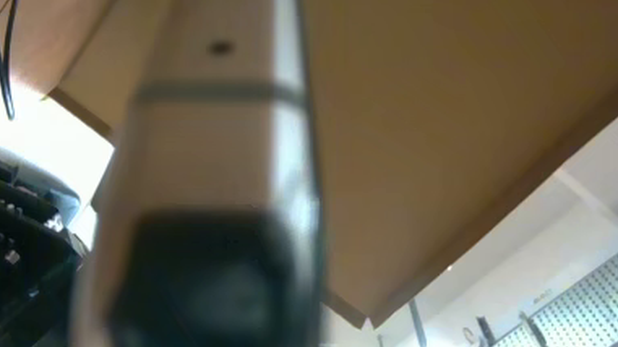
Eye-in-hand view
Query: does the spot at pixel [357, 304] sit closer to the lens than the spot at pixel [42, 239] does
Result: No
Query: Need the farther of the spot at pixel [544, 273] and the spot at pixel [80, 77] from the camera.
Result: The spot at pixel [544, 273]
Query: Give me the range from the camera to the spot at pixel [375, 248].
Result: 1.048 m
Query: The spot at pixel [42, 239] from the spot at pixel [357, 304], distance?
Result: 0.934 m
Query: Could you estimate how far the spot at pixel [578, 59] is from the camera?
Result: 0.877 m
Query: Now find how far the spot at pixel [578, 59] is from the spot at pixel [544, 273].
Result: 1.784 m
